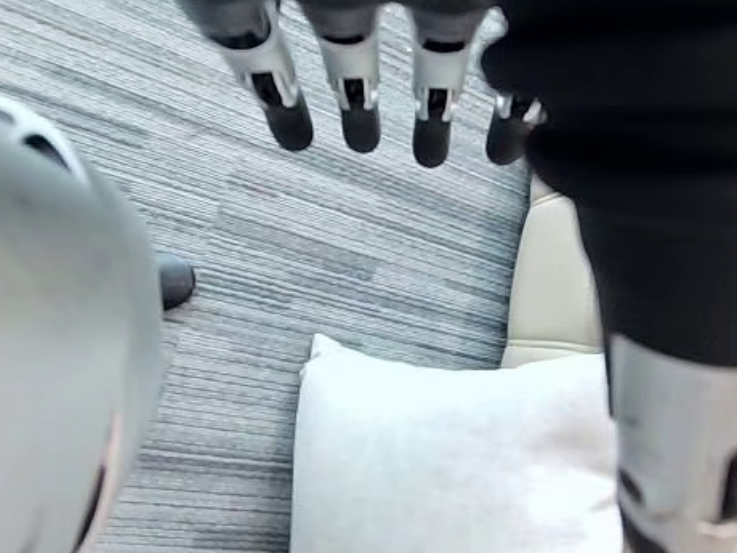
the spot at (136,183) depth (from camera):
53.8 cm
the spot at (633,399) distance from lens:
6.3 cm
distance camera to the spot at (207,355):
54.9 cm
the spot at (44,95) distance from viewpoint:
51.8 cm
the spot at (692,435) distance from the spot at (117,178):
57.4 cm
